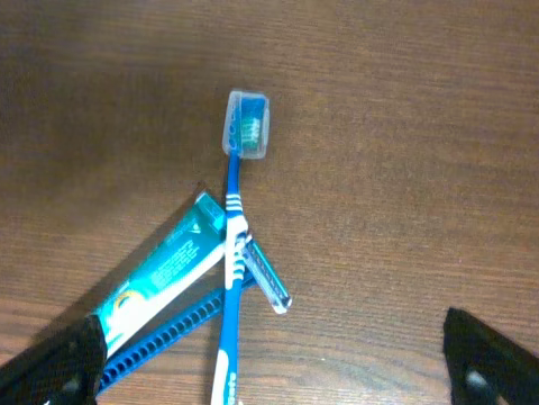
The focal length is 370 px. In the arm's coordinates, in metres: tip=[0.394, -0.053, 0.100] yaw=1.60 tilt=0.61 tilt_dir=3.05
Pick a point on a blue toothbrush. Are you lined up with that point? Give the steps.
Blue toothbrush: pixel (231, 225)
Where the gripper would land, going straight down: (245, 298)
Gap right in the image ≈ -0.009 m
Gap up in the image ≈ 0.039 m
Image right, in the arm's axes = (cos(yaw), sin(yaw)) = (cos(1.60), sin(1.60)) = (-0.029, 1.000)
Image up, in the arm's axes = (-sin(yaw), cos(yaw)) = (-1.000, -0.029)
Move = gap right × image right + gap up × image up = -0.009 × (-0.029, 1.000) + 0.039 × (-1.000, -0.029) = (-0.039, -0.010) m
Goal = tip + move = (0.394, -0.053) + (-0.039, -0.010) = (0.355, -0.063) m
Length of the move = √((-0.039)² + (-0.010)²) = 0.040 m
Lined up (within 0.02 m)? 0.040 ≥ 0.02, so no
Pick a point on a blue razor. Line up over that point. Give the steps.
Blue razor: pixel (266, 276)
Where the gripper would land, going straight down: (245, 298)
Gap right in the image ≈ 0.010 m
Gap up in the image ≈ 0.013 m
Image right, in the arm's axes = (cos(yaw), sin(yaw)) = (cos(1.60), sin(1.60)) = (-0.029, 1.000)
Image up, in the arm's axes = (-sin(yaw), cos(yaw)) = (-1.000, -0.029)
Move = gap right × image right + gap up × image up = 0.010 × (-0.029, 1.000) + 0.013 × (-1.000, -0.029) = (-0.013, 0.010) m
Goal = tip + move = (0.394, -0.053) + (-0.013, 0.010) = (0.381, -0.043) m
Length of the move = √((-0.013)² + 0.010²) = 0.016 m
Lined up already (within 0.02 m)? 0.016 < 0.02, so yes
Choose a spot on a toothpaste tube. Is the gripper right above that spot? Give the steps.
Toothpaste tube: pixel (165, 273)
Where the gripper would land, going straight down: (245, 298)
Gap right in the image ≈ -0.043 m
Gap up in the image ≈ 0.013 m
Image right, in the arm's axes = (cos(yaw), sin(yaw)) = (cos(1.60), sin(1.60)) = (-0.029, 1.000)
Image up, in the arm's axes = (-sin(yaw), cos(yaw)) = (-1.000, -0.029)
Move = gap right × image right + gap up × image up = -0.043 × (-0.029, 1.000) + 0.013 × (-1.000, -0.029) = (-0.012, -0.043) m
Goal = tip + move = (0.394, -0.053) + (-0.012, -0.043) = (0.382, -0.096) m
Length of the move = √((-0.012)² + (-0.043)²) = 0.045 m
Lined up (within 0.02 m)? 0.045 ≥ 0.02, so no
